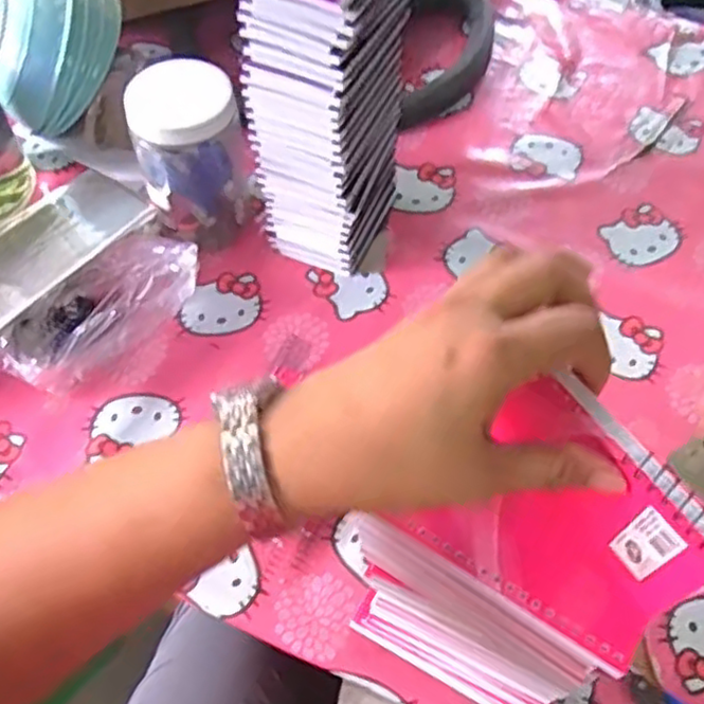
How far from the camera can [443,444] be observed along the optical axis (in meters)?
0.250

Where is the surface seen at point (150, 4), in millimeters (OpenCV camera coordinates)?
(-242, -415, 893)

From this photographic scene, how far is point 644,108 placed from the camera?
2.866 feet

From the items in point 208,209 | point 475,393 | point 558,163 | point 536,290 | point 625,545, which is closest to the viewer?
point 475,393

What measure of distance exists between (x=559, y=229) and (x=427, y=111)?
0.219 m

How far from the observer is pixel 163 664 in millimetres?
575

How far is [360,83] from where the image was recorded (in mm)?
593

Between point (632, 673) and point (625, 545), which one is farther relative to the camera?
point (632, 673)

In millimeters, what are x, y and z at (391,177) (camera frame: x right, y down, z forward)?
(42, -187, 791)

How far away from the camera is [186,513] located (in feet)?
0.846

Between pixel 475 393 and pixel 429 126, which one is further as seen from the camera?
pixel 429 126

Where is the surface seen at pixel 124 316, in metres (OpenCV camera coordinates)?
(-0.206, -0.032, 0.654)

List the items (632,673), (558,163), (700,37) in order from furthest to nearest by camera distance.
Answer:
1. (700,37)
2. (558,163)
3. (632,673)

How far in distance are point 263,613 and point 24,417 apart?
0.955 feet

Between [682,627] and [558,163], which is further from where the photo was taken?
[558,163]

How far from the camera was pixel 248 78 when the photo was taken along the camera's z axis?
0.591 m

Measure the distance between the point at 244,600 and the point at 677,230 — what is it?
0.578 m

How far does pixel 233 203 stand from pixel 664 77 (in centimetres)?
54.9

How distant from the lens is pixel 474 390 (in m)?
0.247

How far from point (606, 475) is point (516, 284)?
80 millimetres

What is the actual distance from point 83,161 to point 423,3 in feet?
1.489

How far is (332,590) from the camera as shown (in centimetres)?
56.3

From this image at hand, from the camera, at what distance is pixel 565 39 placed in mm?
949
